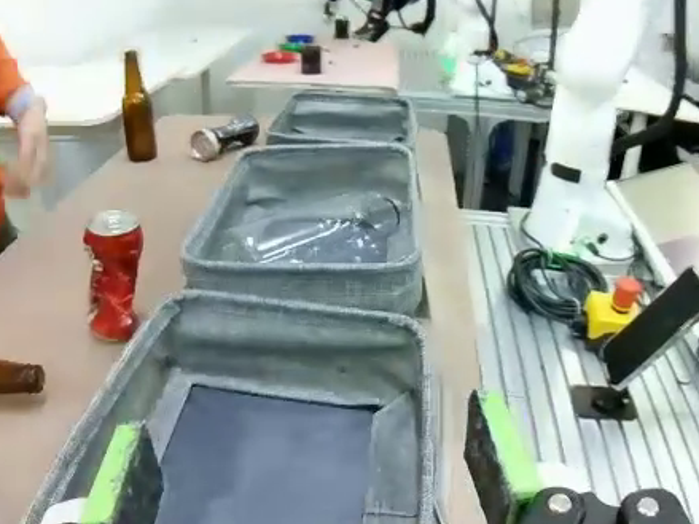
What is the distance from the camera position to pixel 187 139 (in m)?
1.044

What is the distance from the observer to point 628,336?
64.2cm

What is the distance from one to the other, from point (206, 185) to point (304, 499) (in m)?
0.585

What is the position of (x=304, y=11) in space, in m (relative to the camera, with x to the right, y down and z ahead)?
(-0.235, -1.464, 3.167)

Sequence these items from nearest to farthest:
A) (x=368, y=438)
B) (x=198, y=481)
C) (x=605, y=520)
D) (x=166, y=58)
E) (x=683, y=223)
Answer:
(x=605, y=520), (x=198, y=481), (x=368, y=438), (x=683, y=223), (x=166, y=58)

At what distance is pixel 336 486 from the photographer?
1.314 ft

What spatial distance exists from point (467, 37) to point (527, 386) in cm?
156.2

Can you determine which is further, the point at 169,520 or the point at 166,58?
the point at 166,58

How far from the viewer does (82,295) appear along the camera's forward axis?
59.9 cm

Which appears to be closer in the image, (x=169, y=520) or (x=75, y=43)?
(x=169, y=520)

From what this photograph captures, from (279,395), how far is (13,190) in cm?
57.6

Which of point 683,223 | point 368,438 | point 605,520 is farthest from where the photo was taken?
point 683,223

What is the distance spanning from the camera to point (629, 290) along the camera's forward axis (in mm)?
736

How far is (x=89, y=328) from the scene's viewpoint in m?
0.547

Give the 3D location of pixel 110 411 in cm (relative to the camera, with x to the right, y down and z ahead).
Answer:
(-16.0, 10.2, 36.0)

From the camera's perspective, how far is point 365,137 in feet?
3.413

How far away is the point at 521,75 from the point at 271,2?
5.673ft

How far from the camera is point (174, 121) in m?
1.140

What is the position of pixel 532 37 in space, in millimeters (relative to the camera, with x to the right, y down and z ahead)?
(878, -1046, 2495)

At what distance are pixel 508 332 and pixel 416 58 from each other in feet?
6.235

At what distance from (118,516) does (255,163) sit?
661 millimetres

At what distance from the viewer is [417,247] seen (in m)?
0.510

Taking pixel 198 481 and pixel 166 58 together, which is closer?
pixel 198 481
